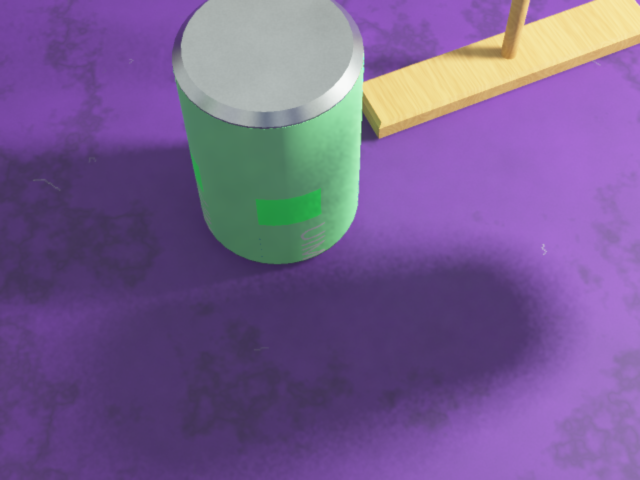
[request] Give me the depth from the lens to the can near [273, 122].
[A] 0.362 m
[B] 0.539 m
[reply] A
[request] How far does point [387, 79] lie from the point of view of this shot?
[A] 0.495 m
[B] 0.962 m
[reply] A
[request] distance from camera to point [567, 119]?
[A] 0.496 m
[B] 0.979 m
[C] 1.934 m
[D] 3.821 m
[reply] A
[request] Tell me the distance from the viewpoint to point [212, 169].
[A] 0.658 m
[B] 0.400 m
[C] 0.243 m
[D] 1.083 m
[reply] B
